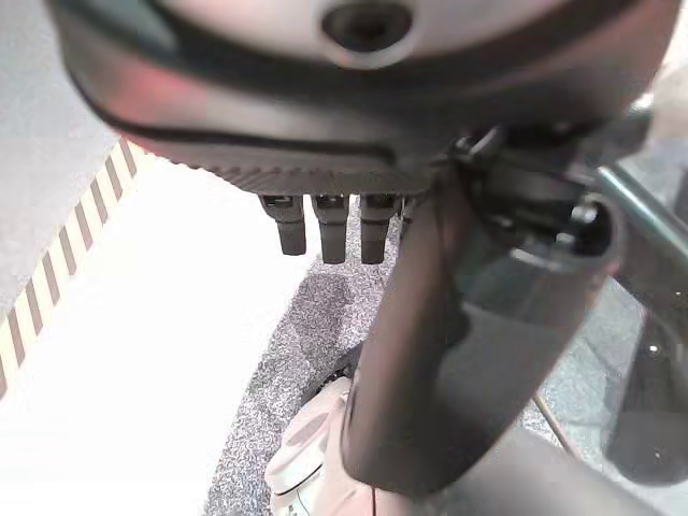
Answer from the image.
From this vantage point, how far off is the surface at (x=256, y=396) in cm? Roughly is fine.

approx. 55 cm

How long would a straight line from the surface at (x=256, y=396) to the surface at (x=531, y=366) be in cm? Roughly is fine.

approx. 57 cm

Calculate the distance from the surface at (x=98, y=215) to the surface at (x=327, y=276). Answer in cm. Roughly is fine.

approx. 46 cm

